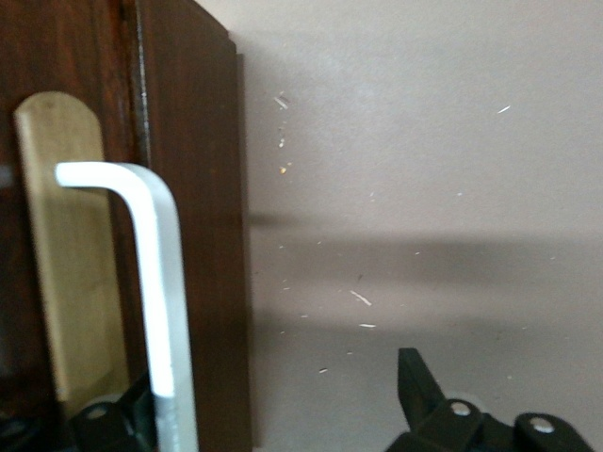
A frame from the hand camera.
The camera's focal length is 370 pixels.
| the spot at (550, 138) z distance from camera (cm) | 22 |
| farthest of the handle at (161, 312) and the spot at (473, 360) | spot at (473, 360) |
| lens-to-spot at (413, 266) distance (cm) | 25 |
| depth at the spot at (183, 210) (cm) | 18 |
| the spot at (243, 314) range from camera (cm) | 27 |
